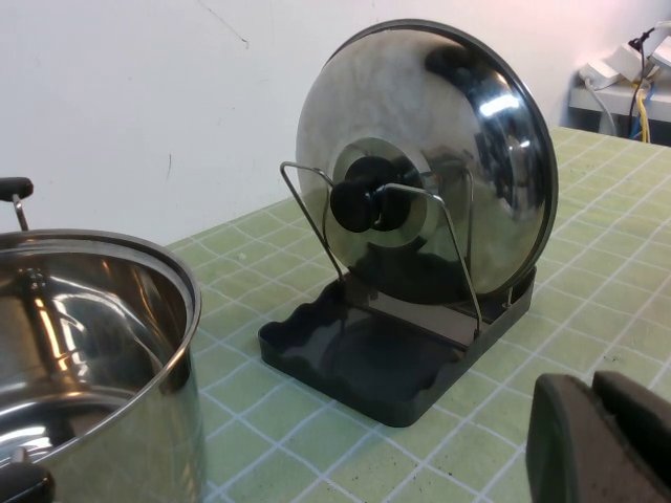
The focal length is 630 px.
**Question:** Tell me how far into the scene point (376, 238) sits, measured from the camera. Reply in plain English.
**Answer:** The depth is 48.8 centimeters.

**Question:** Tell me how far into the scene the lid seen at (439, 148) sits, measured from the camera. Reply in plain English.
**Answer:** The depth is 42.1 centimeters.

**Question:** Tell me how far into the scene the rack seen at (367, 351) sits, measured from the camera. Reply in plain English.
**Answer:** The depth is 51.1 centimeters.

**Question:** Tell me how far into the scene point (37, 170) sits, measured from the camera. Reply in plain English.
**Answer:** The depth is 55.7 centimeters.

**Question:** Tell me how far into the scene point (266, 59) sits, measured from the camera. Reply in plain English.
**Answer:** The depth is 67.6 centimeters.

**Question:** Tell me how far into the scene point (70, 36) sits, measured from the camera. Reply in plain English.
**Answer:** The depth is 53.2 centimeters.

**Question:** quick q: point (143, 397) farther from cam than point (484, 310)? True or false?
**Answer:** False

